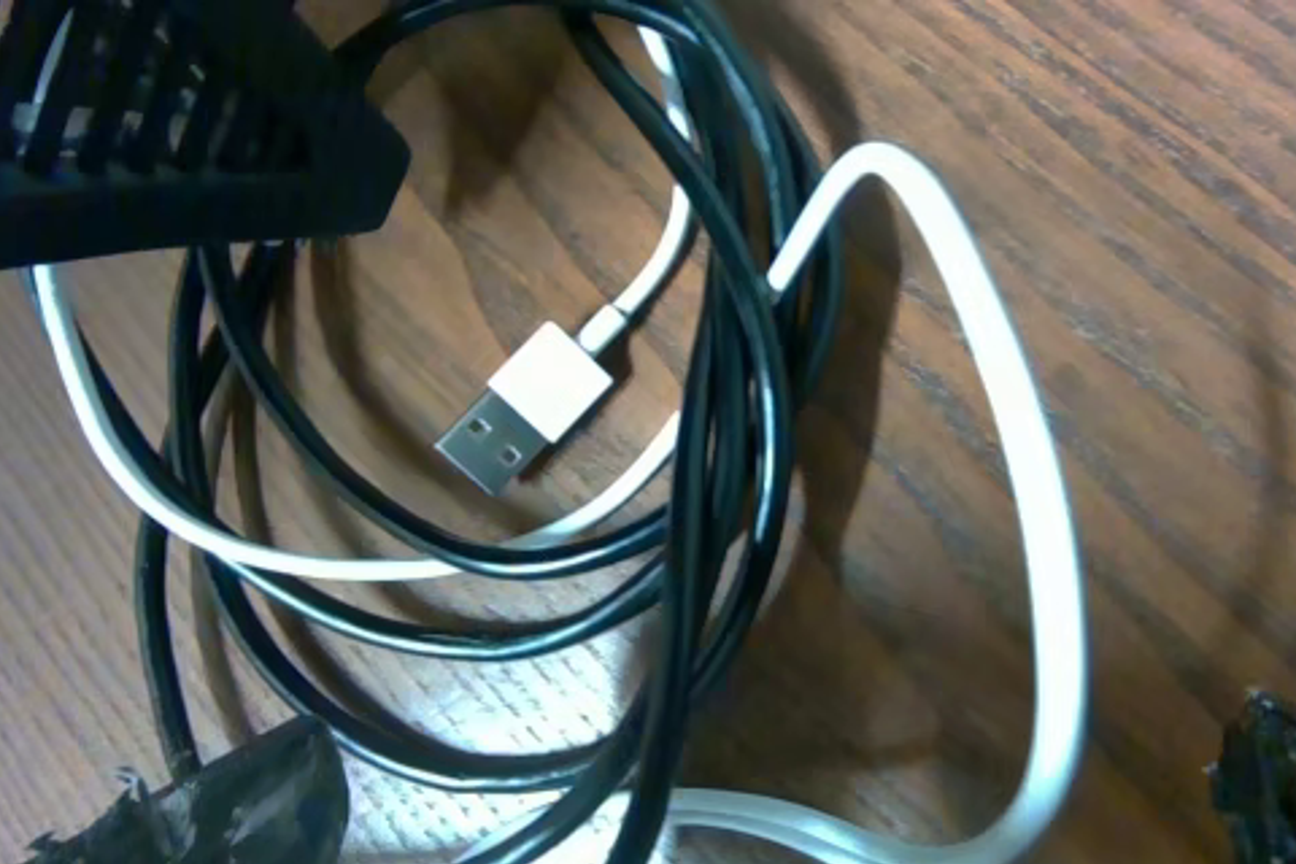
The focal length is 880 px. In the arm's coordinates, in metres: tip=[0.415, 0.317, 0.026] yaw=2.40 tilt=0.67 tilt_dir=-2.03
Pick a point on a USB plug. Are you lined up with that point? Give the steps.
USB plug: pixel (549, 382)
Going straight down, the gripper lands at: (807, 774)
Offset right in the image ≈ -0.041 m
Offset up in the image ≈ 0.059 m
Image right, in the arm's axes = (cos(yaw), sin(yaw)) = (cos(2.40), sin(2.40)) = (-0.737, 0.675)
Image up, in the arm's axes = (-sin(yaw), cos(yaw)) = (-0.675, -0.737)
Move = offset right × image right + offset up × image up = -0.041 × (-0.737, 0.675) + 0.059 × (-0.675, -0.737) = (-0.010, -0.071) m
Target = tip + move = (0.415, 0.317) + (-0.010, -0.071) = (0.405, 0.246) m
Distance to move = √((-0.010)² + (-0.071)²) = 0.072 m
Lined up (within 0.02 m)? 0.072 ≥ 0.02, so no
